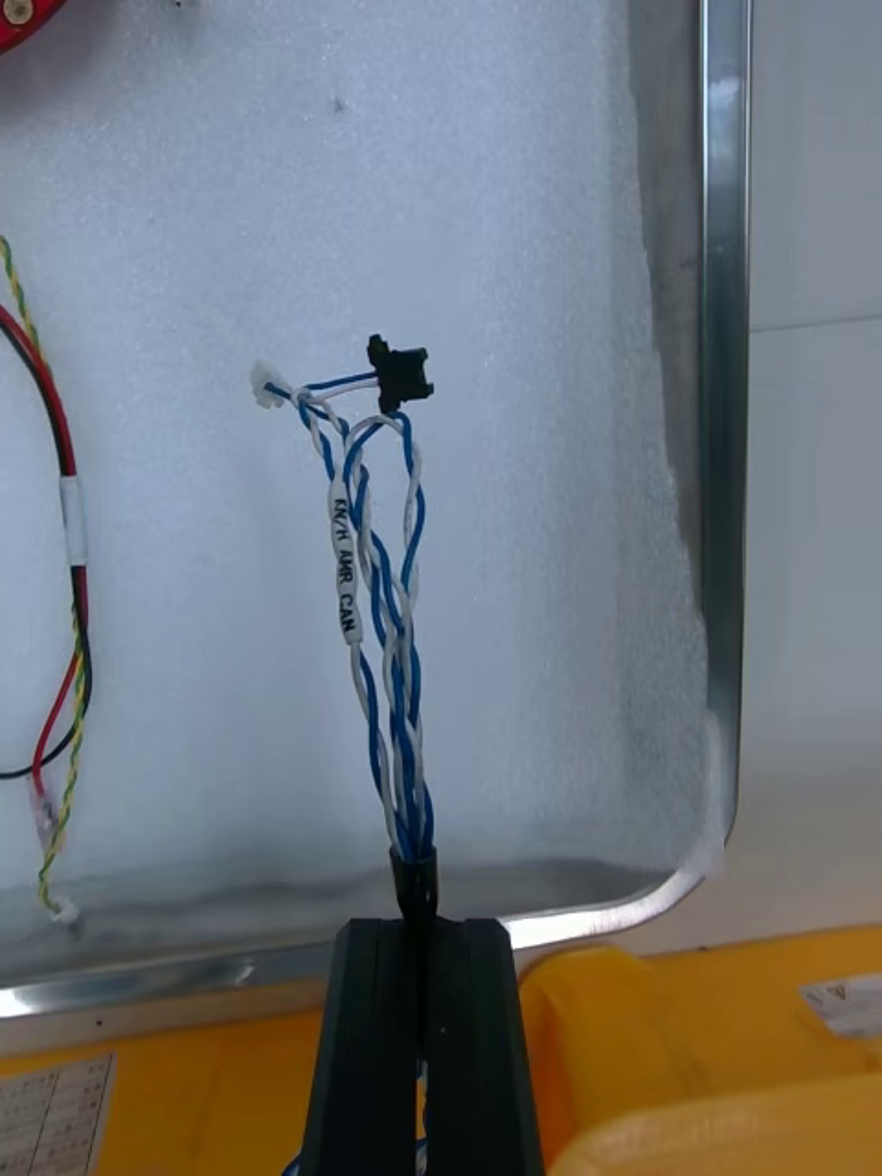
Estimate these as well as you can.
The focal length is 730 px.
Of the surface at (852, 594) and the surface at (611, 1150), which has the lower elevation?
It's the surface at (852, 594).
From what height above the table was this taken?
The camera is at 19.9 cm.
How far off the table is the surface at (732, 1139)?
Its height is 6.6 cm.
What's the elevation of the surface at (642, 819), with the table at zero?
It's 1.6 cm up.
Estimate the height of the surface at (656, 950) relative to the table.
Its height is 0.0 cm.
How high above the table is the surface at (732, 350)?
It's 3.0 cm up.
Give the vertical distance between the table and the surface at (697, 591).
It's 2.9 cm up.
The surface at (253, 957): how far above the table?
It's 2.8 cm up.
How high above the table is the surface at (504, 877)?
Its height is 1.6 cm.
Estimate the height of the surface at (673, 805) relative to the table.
It's 2.7 cm up.
